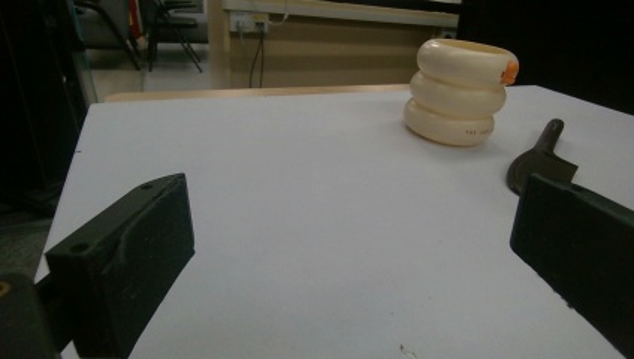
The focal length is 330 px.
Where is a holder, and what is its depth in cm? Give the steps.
Position in the image: (459, 90)
Opposite edges: (410, 80), (503, 104)
Span in the image = √((503 − 410)² + (104 − 80)²) = 96 px
Actual span ≈ 9.9 cm
Depth = focal length × actual span ÷ span in the image = 330 × 9.9 ÷ 96 = 34.0 cm
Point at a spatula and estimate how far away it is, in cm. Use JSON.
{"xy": [540, 156], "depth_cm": 33.1}
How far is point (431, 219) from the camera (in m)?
0.241
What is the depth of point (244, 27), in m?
1.450
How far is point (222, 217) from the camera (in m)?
0.220
